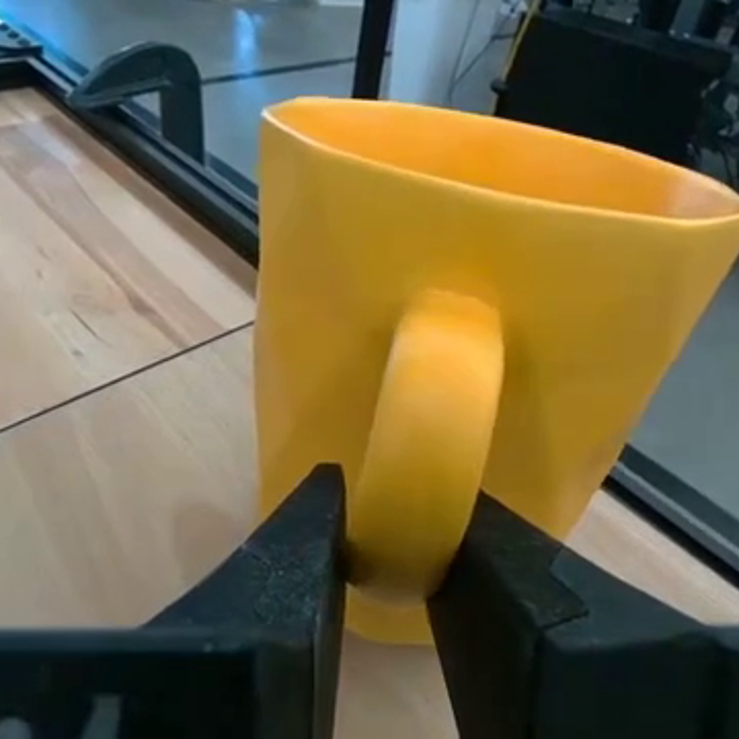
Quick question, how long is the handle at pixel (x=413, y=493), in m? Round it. 0.04
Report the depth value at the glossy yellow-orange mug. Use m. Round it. 0.09
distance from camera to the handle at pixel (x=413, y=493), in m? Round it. 0.08
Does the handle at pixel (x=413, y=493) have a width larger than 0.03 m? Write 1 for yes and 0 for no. 0
